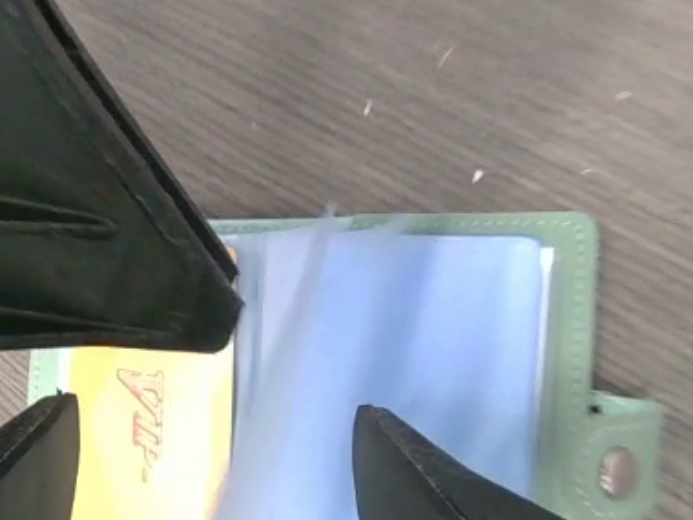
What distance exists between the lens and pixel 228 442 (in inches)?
8.30

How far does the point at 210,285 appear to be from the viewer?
0.154m

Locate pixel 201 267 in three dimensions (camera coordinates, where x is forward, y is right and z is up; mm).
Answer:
(152, -28, -1)

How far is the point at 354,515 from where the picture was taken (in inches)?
7.84

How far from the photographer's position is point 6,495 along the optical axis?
0.318ft

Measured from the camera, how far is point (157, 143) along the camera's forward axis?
23.6 cm

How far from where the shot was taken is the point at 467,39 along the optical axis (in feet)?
0.696

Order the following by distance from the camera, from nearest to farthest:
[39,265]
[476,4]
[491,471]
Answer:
[39,265] < [491,471] < [476,4]

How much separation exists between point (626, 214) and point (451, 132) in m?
0.046

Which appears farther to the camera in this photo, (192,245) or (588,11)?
(588,11)

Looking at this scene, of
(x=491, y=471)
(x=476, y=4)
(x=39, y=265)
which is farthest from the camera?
(x=476, y=4)

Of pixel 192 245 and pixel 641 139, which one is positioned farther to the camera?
pixel 641 139

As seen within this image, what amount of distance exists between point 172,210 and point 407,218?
0.080m

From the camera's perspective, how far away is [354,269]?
0.207 m

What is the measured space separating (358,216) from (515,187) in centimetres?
3.9

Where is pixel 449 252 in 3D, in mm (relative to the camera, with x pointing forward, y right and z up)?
(201, 24, 1)

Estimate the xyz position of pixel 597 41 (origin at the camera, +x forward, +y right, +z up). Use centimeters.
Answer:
(20.3, 5.8, 5.1)

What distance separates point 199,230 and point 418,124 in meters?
0.079

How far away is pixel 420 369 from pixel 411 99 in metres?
0.070

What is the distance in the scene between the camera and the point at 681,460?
0.611 feet

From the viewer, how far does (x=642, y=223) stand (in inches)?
7.68

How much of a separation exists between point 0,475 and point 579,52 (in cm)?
16.6

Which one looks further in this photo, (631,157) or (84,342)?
(631,157)
